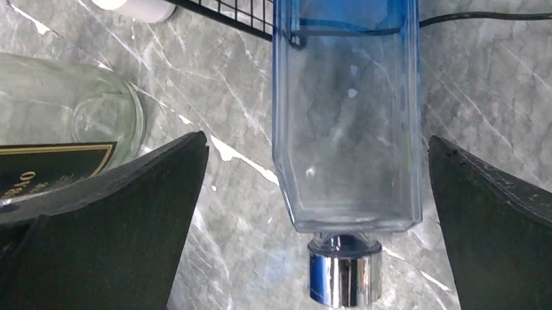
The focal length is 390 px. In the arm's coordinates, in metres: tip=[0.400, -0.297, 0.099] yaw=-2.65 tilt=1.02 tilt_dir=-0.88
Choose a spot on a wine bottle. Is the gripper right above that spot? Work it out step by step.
Wine bottle: pixel (348, 106)
Where the gripper would land: (317, 144)
Gap right in the image ≈ 0.011 m
Gap up in the image ≈ 0.016 m
Image right, in the arm's axes = (cos(yaw), sin(yaw)) = (cos(-2.65), sin(-2.65)) = (-0.882, -0.472)
Image up, in the arm's axes = (-sin(yaw), cos(yaw)) = (0.472, -0.882)
Move = gap right × image right + gap up × image up = 0.011 × (-0.882, -0.472) + 0.016 × (0.472, -0.882) = (-0.002, -0.019) m
Goal = tip + move = (0.400, -0.297) + (-0.002, -0.019) = (0.398, -0.316) m
Distance to move = √((-0.002)² + (-0.019)²) = 0.019 m
Lined up (within 0.02 m)? 0.019 < 0.02, so yes
